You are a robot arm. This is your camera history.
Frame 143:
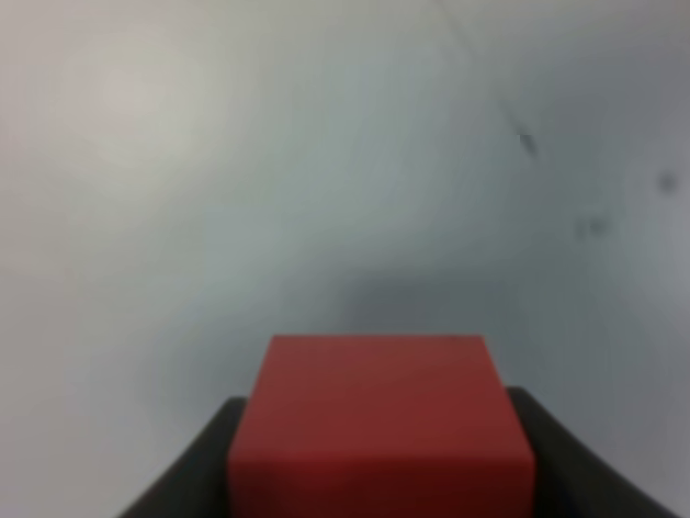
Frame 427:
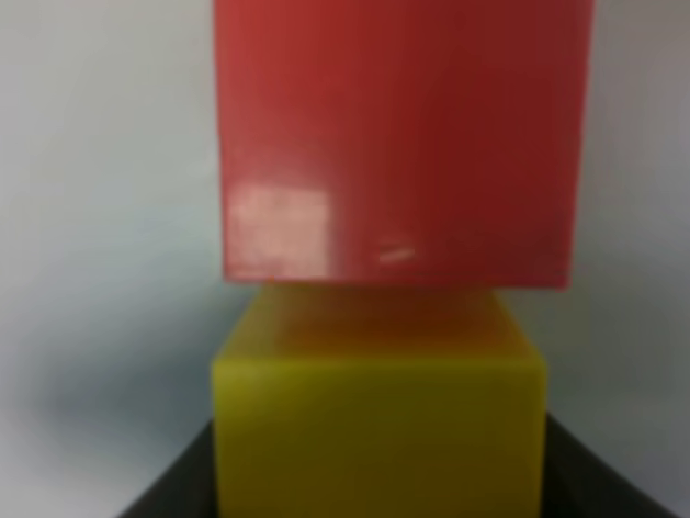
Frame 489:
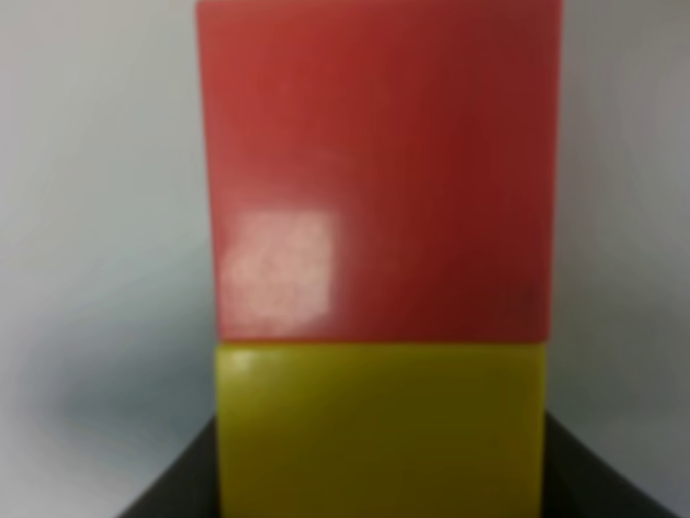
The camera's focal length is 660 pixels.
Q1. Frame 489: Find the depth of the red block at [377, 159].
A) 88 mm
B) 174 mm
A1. A

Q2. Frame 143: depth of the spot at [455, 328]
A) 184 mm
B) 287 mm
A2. A

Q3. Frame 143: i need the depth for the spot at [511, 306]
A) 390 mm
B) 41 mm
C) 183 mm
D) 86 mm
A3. C

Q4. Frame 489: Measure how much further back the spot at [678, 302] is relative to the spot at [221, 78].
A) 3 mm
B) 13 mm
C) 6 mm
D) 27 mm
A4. D

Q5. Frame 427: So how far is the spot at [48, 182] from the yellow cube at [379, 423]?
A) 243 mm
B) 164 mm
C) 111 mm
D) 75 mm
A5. D

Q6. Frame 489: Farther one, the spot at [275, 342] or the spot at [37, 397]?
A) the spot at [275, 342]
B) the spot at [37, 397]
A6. B

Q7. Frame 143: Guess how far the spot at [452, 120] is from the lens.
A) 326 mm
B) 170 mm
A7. B

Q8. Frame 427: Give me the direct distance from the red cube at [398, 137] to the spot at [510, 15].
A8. 19 mm

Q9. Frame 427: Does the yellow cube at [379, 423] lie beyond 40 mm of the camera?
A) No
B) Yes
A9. B

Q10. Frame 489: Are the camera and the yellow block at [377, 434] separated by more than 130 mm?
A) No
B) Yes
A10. A

